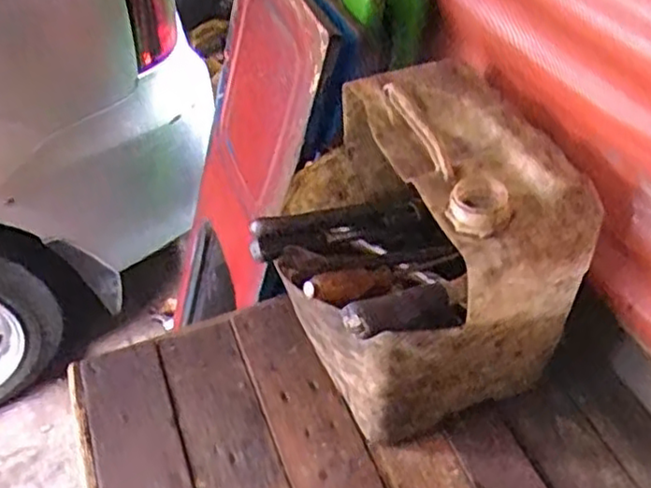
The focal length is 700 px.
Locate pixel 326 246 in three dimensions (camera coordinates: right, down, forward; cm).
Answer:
(0.2, 0.3, 75.5)

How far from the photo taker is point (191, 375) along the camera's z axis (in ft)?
2.79

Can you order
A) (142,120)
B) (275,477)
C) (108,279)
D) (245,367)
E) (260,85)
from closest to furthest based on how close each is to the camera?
(275,477), (245,367), (260,85), (142,120), (108,279)

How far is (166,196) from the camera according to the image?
5.036ft

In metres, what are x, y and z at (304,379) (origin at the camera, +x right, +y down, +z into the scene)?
(-0.026, 0.166, 0.855)

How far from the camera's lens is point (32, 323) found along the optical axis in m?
1.55

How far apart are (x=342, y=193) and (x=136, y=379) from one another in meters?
0.34

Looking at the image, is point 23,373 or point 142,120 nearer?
point 142,120

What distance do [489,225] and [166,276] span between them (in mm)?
1199

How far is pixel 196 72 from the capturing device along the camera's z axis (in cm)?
139.7

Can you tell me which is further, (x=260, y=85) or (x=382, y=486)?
(x=260, y=85)

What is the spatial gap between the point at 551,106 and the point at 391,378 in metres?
0.33

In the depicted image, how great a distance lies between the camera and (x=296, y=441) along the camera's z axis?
2.587 feet

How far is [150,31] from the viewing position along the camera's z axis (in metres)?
1.41

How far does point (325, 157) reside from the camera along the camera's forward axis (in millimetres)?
823

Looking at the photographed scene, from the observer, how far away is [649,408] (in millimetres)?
804

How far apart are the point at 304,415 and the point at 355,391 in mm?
108

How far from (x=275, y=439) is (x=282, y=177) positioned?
0.35m

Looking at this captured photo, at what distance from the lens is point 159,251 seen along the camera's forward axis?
5.290 ft

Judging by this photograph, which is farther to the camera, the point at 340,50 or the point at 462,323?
the point at 340,50

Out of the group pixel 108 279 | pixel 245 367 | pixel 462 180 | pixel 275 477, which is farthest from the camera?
pixel 108 279

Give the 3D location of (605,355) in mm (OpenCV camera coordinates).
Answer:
(339, 135, 842)

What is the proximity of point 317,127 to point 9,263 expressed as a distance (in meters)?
0.85
